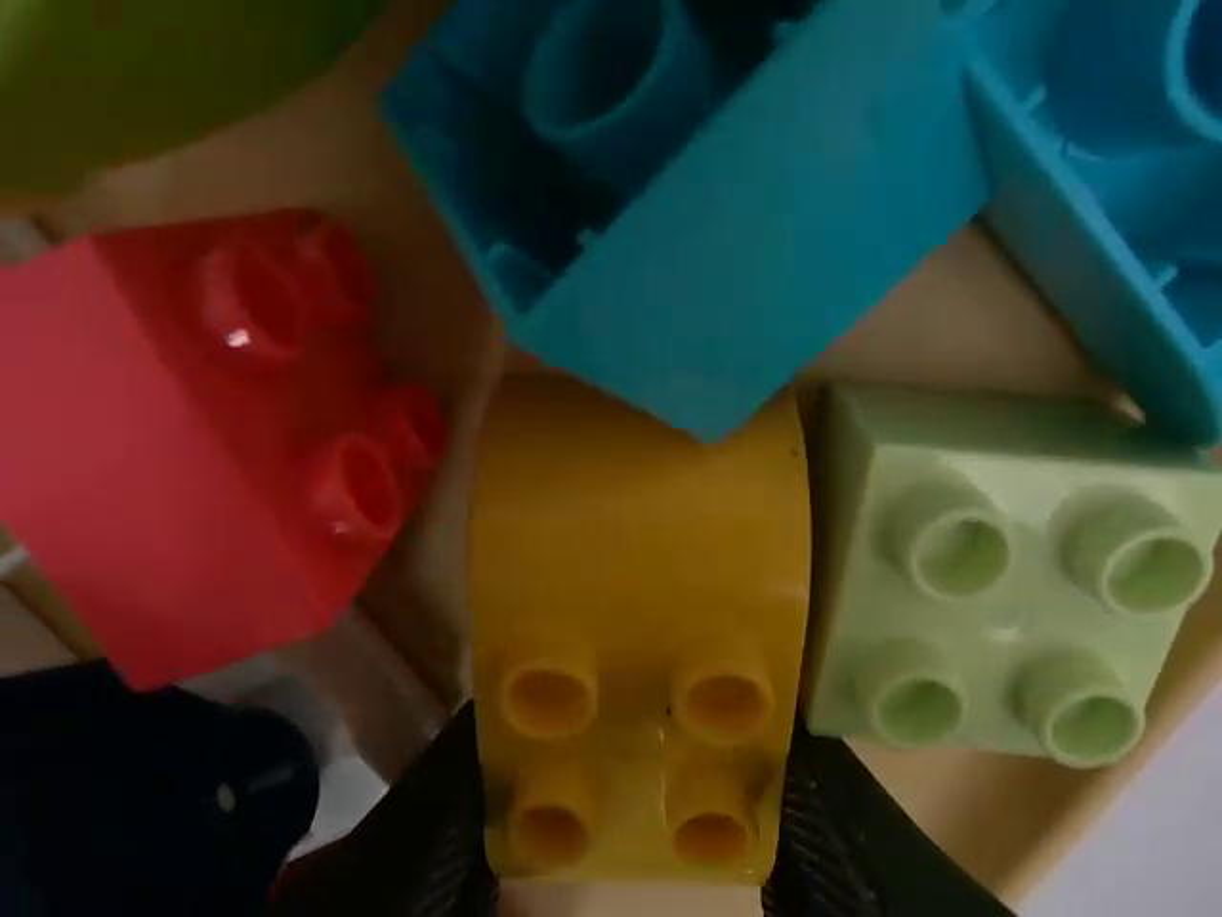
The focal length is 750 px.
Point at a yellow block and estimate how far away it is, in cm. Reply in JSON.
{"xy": [640, 612], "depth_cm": 6.4}
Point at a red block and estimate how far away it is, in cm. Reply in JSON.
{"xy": [212, 423], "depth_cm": 5.1}
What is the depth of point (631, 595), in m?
0.063
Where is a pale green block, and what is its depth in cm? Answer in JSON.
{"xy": [1012, 575], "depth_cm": 6.5}
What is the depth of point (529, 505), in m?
0.062
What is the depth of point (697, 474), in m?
0.064
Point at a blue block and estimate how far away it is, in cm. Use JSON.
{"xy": [783, 230], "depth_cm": 5.2}
